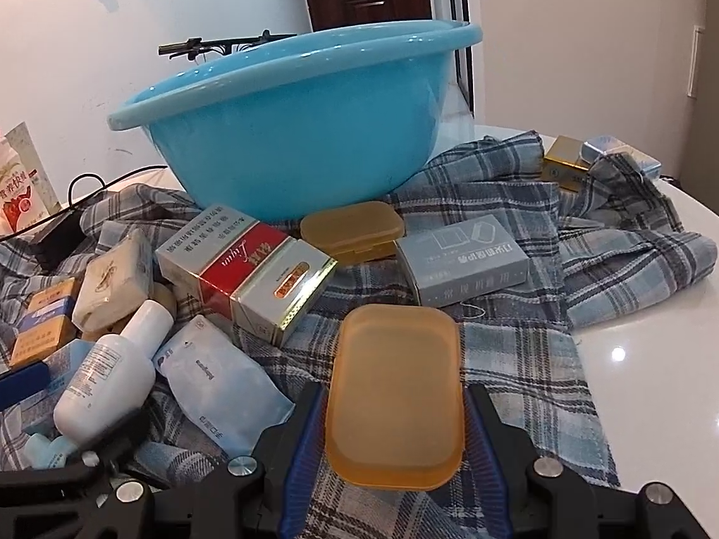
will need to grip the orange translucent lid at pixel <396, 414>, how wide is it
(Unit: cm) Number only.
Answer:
3.8
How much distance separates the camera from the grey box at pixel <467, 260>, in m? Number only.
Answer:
0.198
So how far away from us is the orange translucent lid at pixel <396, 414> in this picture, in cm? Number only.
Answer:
10.3
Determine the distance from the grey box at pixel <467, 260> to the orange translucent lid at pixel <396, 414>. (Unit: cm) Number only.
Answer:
11.4
